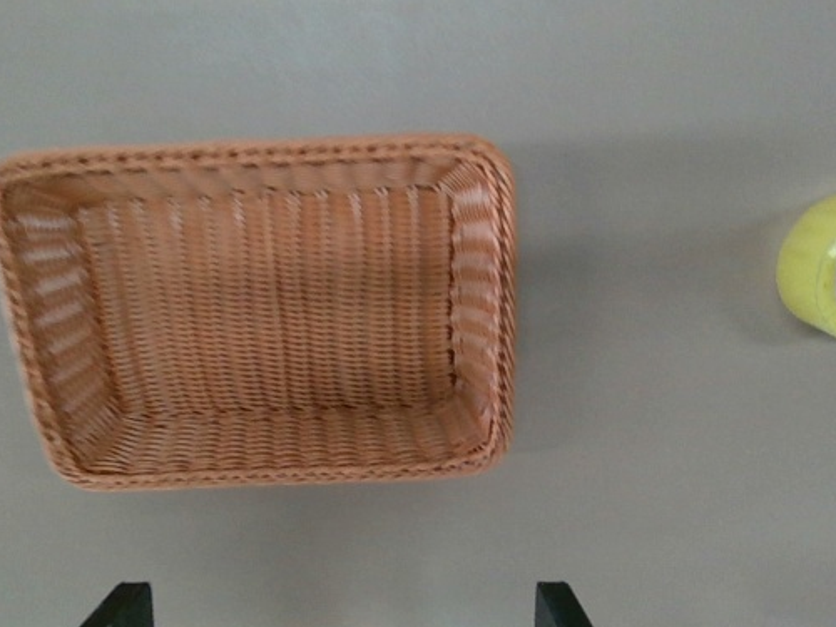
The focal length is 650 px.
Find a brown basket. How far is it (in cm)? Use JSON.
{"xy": [259, 311], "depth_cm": 49.7}
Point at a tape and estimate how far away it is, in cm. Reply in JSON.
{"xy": [813, 253], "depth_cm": 46.4}
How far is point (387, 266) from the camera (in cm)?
48.8
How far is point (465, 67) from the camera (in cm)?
44.5
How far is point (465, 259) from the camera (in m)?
0.469
